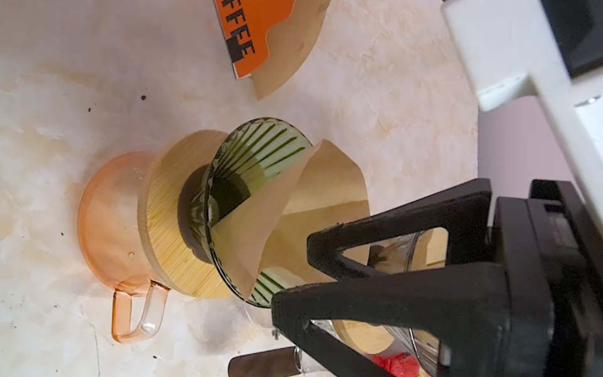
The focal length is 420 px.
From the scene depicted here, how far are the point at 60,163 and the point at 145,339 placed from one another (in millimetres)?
143

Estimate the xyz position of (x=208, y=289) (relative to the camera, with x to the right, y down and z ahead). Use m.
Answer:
(-0.058, 0.058, 0.253)

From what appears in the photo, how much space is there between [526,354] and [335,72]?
46.0 cm

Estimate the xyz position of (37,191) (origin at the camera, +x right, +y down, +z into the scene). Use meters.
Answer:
(-0.182, 0.002, 0.269)

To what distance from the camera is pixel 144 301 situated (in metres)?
0.316

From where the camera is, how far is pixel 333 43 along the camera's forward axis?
1.764 ft

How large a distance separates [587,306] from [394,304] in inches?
1.85

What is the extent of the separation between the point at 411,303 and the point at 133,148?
0.269 m

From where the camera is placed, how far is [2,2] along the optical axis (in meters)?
0.262

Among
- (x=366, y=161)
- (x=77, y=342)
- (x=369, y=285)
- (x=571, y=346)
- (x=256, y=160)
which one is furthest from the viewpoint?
(x=366, y=161)

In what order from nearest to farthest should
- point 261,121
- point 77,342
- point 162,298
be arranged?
point 261,121, point 77,342, point 162,298

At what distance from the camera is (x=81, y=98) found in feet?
0.976

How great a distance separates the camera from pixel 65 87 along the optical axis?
0.948 feet

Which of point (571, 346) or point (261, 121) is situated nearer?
point (571, 346)

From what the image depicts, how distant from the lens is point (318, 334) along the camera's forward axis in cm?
15.7

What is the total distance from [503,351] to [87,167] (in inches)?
11.25

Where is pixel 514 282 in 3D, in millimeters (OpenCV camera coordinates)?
(56, 24, 121)

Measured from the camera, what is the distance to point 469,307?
0.384 feet

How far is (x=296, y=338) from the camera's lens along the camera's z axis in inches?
6.23

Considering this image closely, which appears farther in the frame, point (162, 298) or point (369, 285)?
point (162, 298)

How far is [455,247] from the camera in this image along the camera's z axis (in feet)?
0.596

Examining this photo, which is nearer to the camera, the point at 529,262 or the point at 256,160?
the point at 529,262
